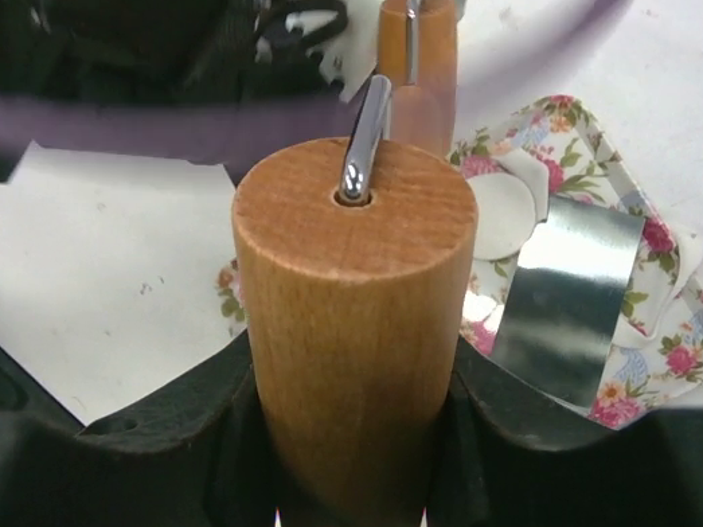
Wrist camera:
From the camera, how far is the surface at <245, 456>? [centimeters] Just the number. 8.9
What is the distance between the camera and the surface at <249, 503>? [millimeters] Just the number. 94
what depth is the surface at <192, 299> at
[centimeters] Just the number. 45.2
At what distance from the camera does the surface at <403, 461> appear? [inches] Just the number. 3.8
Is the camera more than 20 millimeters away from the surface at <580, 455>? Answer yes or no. yes
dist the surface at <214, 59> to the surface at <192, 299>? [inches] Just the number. 11.4
